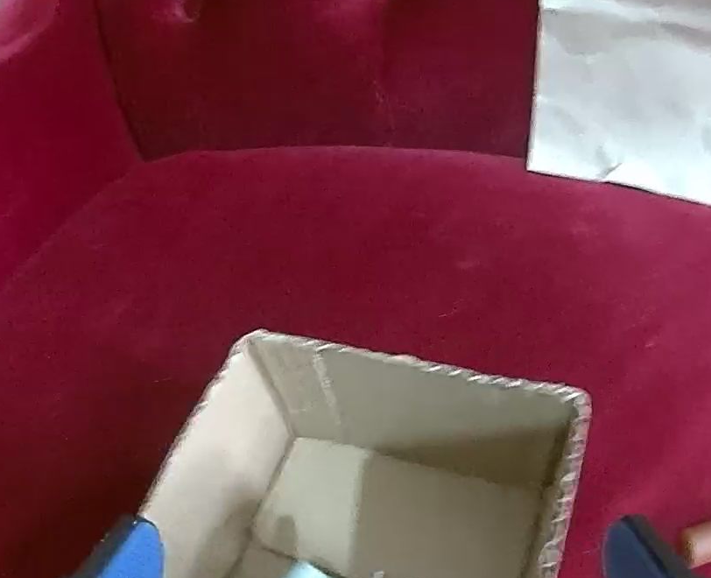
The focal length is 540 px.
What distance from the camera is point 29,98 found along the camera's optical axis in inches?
15.91

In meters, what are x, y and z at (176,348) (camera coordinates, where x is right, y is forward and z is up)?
(-0.101, 0.293, -0.032)

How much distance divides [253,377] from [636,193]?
0.896ft

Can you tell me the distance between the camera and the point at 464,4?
34.1 cm

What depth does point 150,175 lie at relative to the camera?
468mm

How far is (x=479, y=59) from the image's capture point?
14.09 inches

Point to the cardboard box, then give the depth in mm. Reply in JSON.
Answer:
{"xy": [564, 511], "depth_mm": 126}

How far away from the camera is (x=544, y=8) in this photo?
30.8cm

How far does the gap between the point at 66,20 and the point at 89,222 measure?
0.207 meters

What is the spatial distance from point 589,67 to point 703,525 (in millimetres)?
287

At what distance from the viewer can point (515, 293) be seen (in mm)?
277

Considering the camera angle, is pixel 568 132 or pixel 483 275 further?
pixel 568 132

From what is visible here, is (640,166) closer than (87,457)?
No

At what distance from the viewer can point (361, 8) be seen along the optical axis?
1.232ft

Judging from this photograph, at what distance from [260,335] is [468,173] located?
229 mm

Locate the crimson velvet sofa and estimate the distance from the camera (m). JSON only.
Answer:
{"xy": [485, 300], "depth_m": 0.276}

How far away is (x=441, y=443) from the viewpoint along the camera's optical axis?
0.636ft

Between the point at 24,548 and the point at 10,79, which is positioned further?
the point at 10,79

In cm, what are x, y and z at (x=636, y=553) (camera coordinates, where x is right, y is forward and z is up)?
(5.3, 8.2, -4.8)
